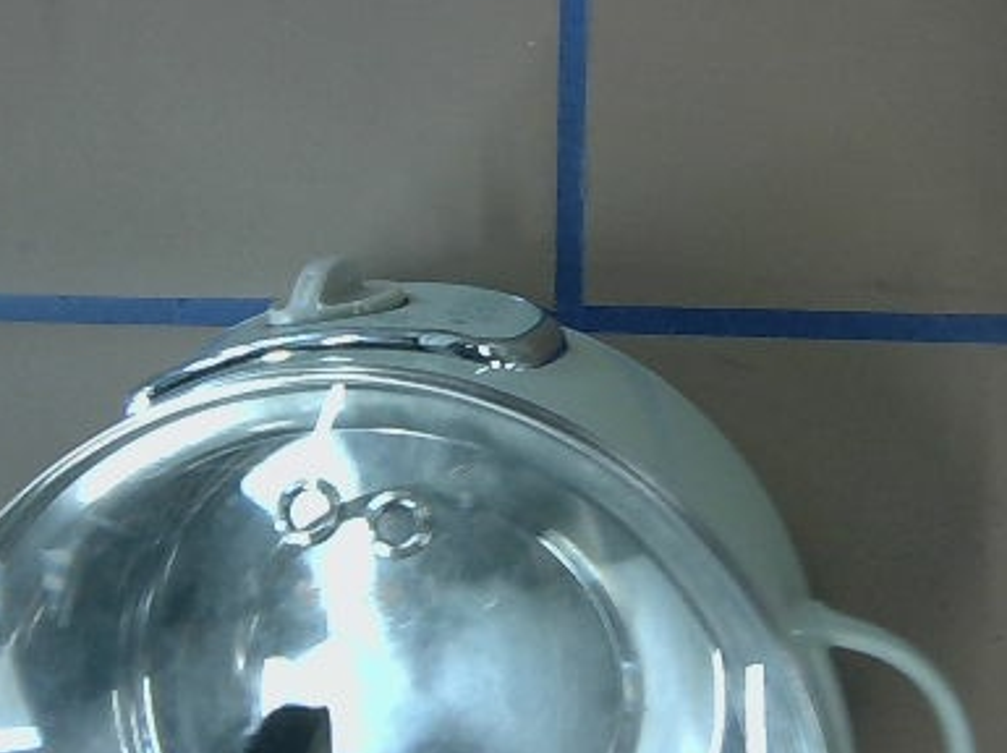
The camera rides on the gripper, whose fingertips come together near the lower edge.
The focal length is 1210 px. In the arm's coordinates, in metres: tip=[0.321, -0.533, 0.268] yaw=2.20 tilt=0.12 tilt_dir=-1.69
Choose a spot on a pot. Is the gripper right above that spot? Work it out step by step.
Pot: at (409, 508)
Where the gripper would land: (707, 491)
Error right in the image ≈ -0.095 m
Error up in the image ≈ -0.019 m
Image right, in the arm's axes = (cos(yaw), sin(yaw)) = (cos(2.20), sin(2.20)) = (-0.589, 0.808)
Image up, in the arm's axes = (-sin(yaw), cos(yaw)) = (-0.808, -0.589)
Move = error right × image right + error up × image up = -0.095 × (-0.589, 0.808) + (-0.019) × (-0.808, -0.589) = (0.071, -0.066) m
Target = tip + move = (0.321, -0.533) + (0.071, -0.066) = (0.392, -0.599) m
Distance to move = √(0.071² + (-0.066)²) = 0.097 m
Lined up (within 0.02 m)? 0.097 ≥ 0.02, so no
